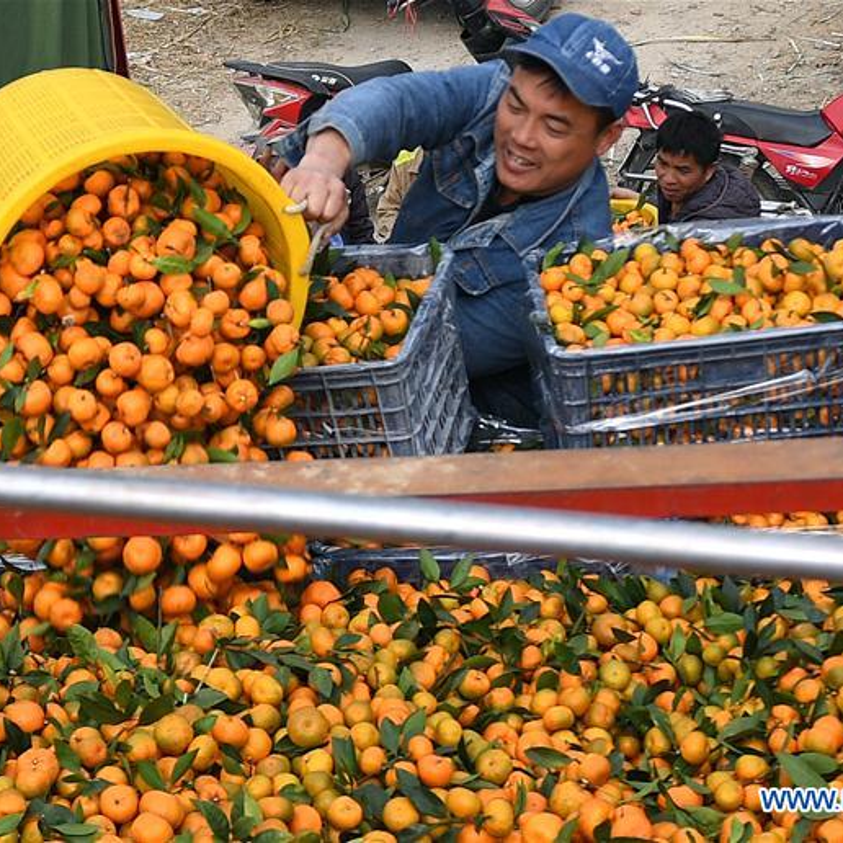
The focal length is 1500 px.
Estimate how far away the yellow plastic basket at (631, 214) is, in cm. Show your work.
Edges: (610, 208), (658, 214)
Real size ≈ 19.2 cm
Size in the image = sqrt((658 - 610)^2 + (214 - 208)^2) = 48 px
Depth = focal length * real size / size in the image = 1500 * 19.2 / 48 = 600.0 cm
